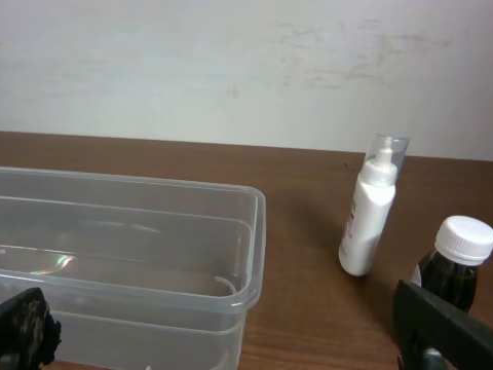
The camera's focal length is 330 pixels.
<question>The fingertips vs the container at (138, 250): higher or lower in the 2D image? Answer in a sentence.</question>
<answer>In the 2D image, the fingertips appear lower than the container at (138, 250).</answer>
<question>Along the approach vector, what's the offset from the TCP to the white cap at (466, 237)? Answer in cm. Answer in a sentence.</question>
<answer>Depth-wise, along the approach, the white cap at (466, 237) lies in front of the fingers by 10.9 cm.</answer>
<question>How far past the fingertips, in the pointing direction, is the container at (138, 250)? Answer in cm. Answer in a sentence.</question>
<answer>In the pointing direction, the distance still to close between the jaws and the container at (138, 250) is 21.4 cm.</answer>
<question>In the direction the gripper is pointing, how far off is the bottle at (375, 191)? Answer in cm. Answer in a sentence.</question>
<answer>Ignoring sideways offset, the bottle at (375, 191) is ahead of the fingertips along the gripper's axis by 19.4 cm.</answer>
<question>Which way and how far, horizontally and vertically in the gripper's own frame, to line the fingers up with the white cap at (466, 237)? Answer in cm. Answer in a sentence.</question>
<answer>The alignment correction needed for the white cap at (466, 237) in the end effector's frame is 16.8 cm right and 5.0 cm down.</answer>
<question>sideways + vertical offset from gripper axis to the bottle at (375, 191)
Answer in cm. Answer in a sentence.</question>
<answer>Aligning the claw with the bottle at (375, 191) in the tool frame takes 14.9 cm right and 5.7 cm down.</answer>
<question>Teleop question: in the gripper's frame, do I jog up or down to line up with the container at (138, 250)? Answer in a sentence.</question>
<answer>In the end effector's frame, pointing straight at the container at (138, 250) requires the gripper to move down.</answer>
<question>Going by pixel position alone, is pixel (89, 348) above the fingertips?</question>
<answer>No.</answer>
